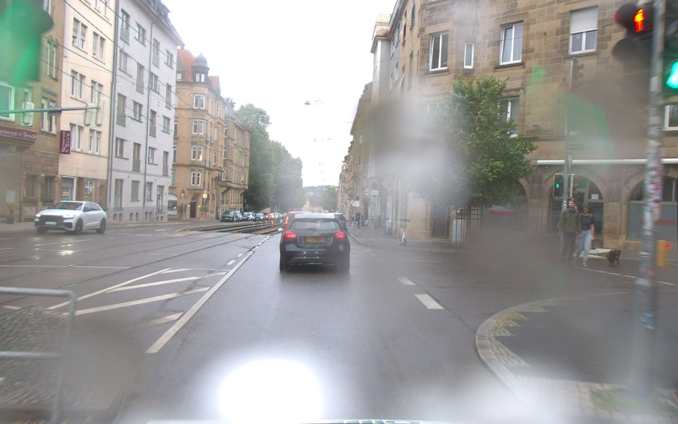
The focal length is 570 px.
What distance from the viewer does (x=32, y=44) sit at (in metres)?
4.42

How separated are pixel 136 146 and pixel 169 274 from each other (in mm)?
44412

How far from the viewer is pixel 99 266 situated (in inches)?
550

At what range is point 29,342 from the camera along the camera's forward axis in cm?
568

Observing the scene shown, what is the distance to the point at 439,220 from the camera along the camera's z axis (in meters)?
31.3

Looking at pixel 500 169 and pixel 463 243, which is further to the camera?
pixel 463 243

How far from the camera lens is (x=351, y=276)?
13264 mm

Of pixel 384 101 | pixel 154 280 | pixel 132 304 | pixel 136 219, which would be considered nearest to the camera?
pixel 132 304

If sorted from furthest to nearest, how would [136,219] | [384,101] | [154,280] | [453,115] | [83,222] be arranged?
[136,219] > [384,101] > [83,222] > [453,115] > [154,280]

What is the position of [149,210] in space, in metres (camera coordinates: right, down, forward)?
(-19.80, 0.22, 57.78)

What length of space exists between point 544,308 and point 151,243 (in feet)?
58.7

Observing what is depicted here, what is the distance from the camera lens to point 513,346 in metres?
6.15

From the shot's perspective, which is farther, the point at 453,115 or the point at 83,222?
the point at 83,222

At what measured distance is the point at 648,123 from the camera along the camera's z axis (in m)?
23.7

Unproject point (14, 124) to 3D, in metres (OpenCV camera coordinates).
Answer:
(-18.36, -4.46, 31.74)

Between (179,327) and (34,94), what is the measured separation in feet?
104

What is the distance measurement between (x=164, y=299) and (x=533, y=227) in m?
21.2

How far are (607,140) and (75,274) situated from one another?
21.7 meters

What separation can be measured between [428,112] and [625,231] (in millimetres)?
9658

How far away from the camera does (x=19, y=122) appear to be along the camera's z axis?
32.0 meters

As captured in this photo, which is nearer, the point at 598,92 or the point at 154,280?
the point at 154,280

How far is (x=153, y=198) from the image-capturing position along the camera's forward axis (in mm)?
59076

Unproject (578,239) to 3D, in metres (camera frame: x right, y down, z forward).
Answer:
(6.63, 0.83, 16.15)
